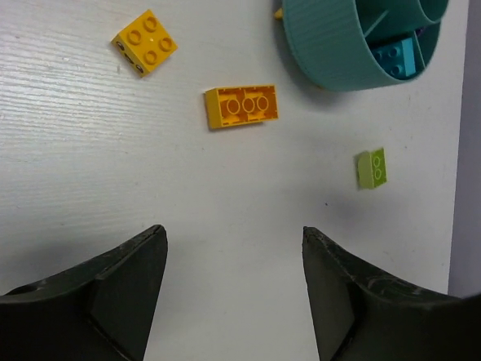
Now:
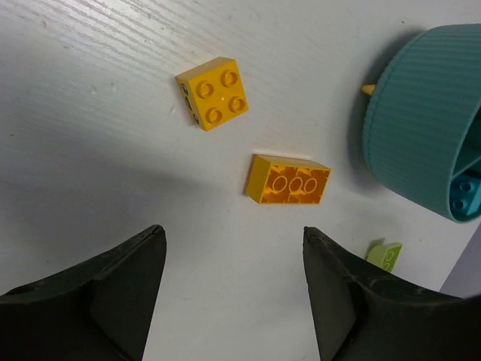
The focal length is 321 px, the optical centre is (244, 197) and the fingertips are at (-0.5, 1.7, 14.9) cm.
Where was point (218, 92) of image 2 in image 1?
[146, 36]
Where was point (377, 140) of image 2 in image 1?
[304, 53]
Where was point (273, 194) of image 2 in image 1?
[231, 116]
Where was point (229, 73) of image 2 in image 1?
[148, 19]
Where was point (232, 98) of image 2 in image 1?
[160, 40]
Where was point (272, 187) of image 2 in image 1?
[228, 110]
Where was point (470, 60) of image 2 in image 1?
out of view
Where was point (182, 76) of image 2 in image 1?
[115, 38]
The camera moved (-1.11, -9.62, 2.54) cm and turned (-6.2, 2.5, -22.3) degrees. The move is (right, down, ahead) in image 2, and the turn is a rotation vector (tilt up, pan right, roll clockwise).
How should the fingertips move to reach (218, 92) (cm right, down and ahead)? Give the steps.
In image 1: (146, 36)
Lens distortion: small
With the camera's turn undone = (146, 36) rotated by (6.2, -2.5, 22.3) degrees = (205, -42)
Disparity in y = -42 − 92 = -134 px
Pixels from centre = -42 − 197 = -239 px
Depth = (focal length × move down − pixels from centre × move ahead) ÷ disparity = (321 × (-9.62) − (-239) × 2.54) ÷ (-134) = (-3088.02 − (-607.06)) ÷ (-134) = -2480.96 ÷ (-134) = 18.5 cm
Right of the camera = (x − centre x) × depth ÷ focal length = (218 − 244) × 18.5 ÷ 321 = -1.5 cm
Down from the camera = (y − centre y) × depth ÷ focal length = (92 − 197) × 18.5 ÷ 321 = -6.1 cm
Offset = (right, down, depth) − fingertips = (-1.5, -6.1, 18.5) − (-0.5, 1.7, 14.9) = (-1.0, -7.8, 3.6) cm
If I closed now, would that point be between the fingertips? no
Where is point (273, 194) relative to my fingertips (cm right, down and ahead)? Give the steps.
In image 1: (231, 116)
Lens distortion: small
With the camera's turn undone = (231, 116) rotated by (6.2, -2.5, 22.3) degrees = (256, 77)
Disparity in y = 77 − 194 = -117 px
Pixels from centre = 77 − 197 = -120 px
Depth = (focal length × move down − pixels from centre × move ahead) ÷ disparity = (321 × (-9.62) − (-120) × 2.54) ÷ (-117) = (-3088.02 − (-304.8)) ÷ (-117) = -2783.22 ÷ (-117) = 23.8 cm
Right of the camera = (x − centre x) × depth ÷ focal length = (273 − 244) × 23.8 ÷ 321 = 2.2 cm
Down from the camera = (y − centre y) × depth ÷ focal length = (194 − 197) × 23.8 ÷ 321 = -0.2 cm
Offset = (right, down, depth) − fingertips = (2.2, -0.2, 23.8) − (-0.5, 1.7, 14.9) = (2.7, -1.9, 8.9) cm
If I closed now, would that point be between the fingertips? no
